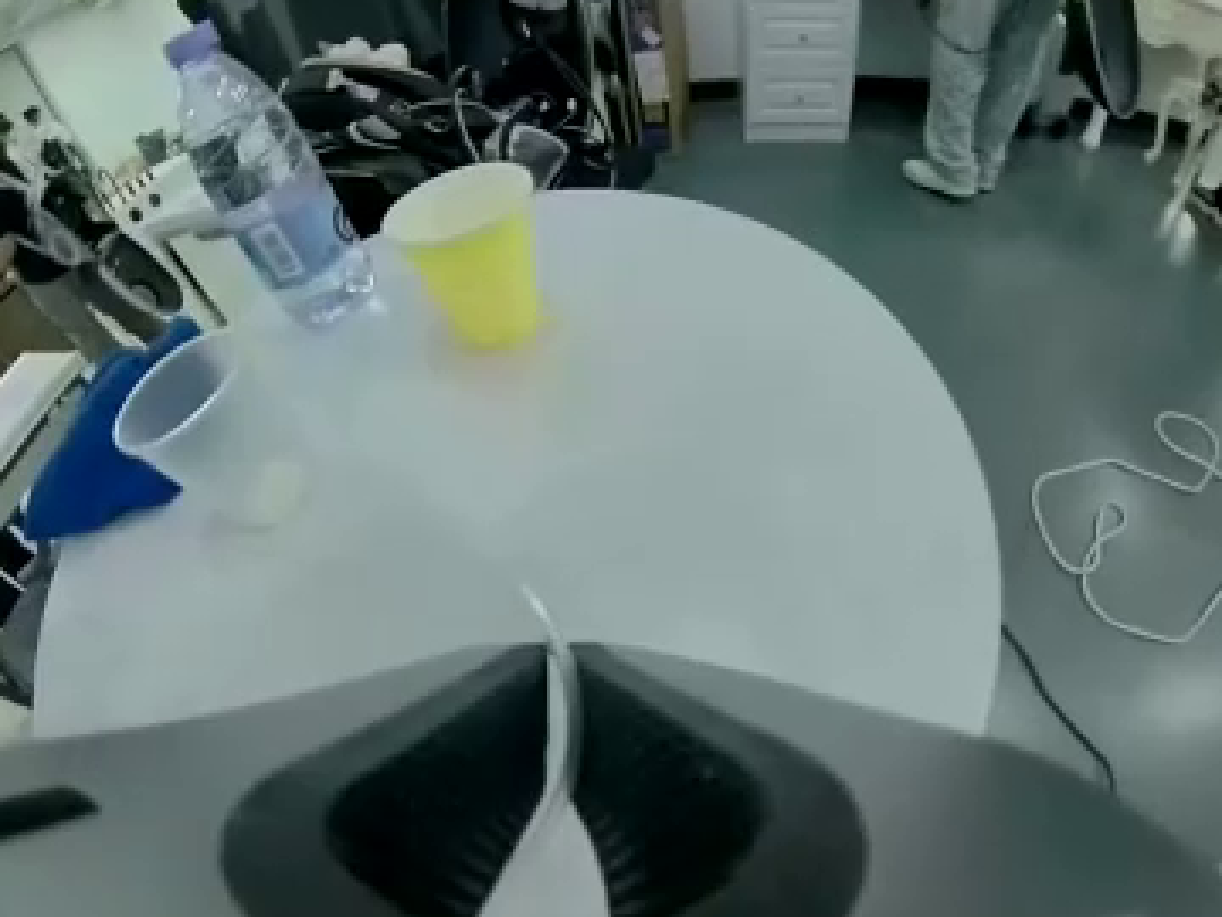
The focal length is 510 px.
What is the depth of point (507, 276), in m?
0.234
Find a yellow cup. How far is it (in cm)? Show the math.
Location: (473, 259)
Edges: (410, 262), (532, 255)
Apparent span = sqrt((532 - 410)^2 + (262 - 255)^2) = 122 px
Real span ≈ 5.6 cm
Distance from the camera = focal length * real span / apparent span = 510 * 5.6 / 122 = 23.4 cm
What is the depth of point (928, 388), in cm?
19.5
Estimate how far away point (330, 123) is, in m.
0.590
